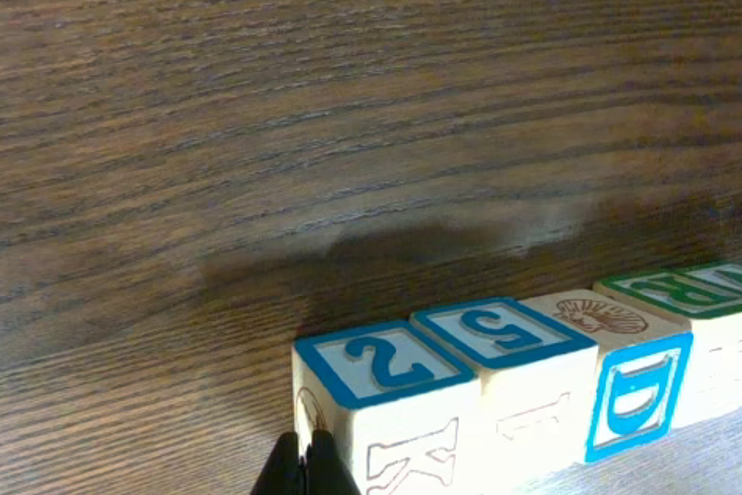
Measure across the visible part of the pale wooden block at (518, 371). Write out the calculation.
Real size ≈ 4.0 cm
Endpoints: (490, 300), (558, 467)
Apparent size = √((558 − 490)² + (467 − 300)²) = 180 px
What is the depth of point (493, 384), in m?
0.10
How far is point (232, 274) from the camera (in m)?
0.10
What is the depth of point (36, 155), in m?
0.09
